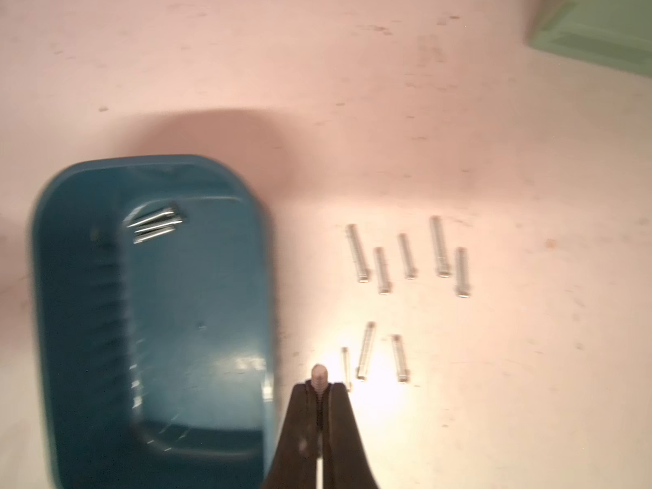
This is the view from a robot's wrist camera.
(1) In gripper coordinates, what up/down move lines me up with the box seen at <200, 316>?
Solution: down by 7.4 cm
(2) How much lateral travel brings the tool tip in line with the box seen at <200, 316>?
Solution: left by 11.4 cm
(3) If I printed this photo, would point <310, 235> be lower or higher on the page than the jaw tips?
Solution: higher
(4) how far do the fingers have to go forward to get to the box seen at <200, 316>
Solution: 12.6 cm
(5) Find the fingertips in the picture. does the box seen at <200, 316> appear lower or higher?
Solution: higher
